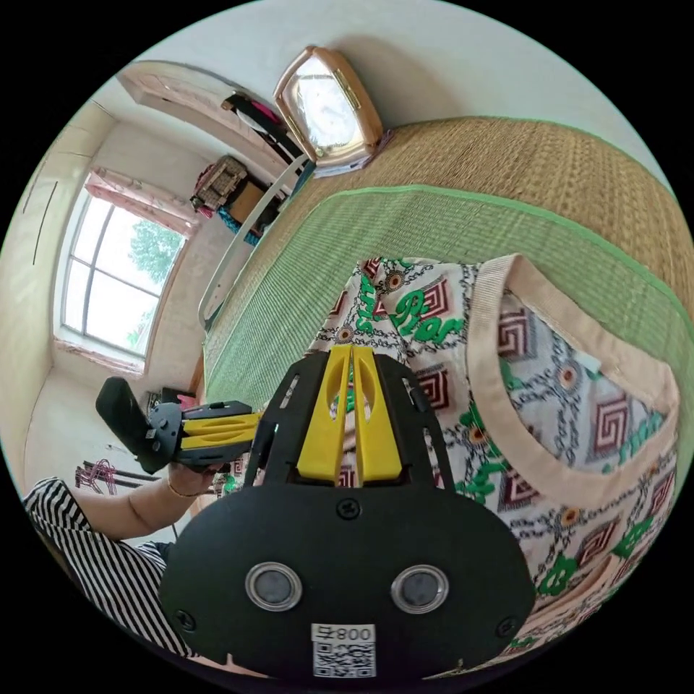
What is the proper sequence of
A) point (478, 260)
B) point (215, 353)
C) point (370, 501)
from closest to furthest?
point (370, 501), point (478, 260), point (215, 353)

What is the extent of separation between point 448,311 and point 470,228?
10.5cm

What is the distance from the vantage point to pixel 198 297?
2605mm

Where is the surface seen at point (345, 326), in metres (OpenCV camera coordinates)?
(-0.006, -0.032, 0.255)

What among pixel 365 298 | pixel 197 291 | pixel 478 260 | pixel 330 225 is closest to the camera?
pixel 478 260

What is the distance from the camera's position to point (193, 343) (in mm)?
2916

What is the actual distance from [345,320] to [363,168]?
1.472ft

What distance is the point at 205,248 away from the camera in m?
2.285

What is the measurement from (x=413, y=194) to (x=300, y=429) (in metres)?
0.343

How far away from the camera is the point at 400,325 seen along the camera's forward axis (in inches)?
8.36

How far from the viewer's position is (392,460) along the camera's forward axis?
6.3cm

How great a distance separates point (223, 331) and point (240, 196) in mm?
2032

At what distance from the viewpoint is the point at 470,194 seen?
185mm

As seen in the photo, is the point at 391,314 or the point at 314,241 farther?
the point at 314,241

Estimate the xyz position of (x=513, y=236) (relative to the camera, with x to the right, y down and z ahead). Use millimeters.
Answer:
(164, -115, 143)

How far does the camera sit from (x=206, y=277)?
2.523 m

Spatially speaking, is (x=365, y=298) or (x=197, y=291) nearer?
(x=365, y=298)

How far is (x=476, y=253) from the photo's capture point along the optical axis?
0.552 feet

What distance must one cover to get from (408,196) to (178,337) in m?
3.857

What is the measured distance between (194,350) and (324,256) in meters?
3.794

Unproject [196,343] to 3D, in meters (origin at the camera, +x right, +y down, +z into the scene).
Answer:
(-2.651, -0.144, 2.960)

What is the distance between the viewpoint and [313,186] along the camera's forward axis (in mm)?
598
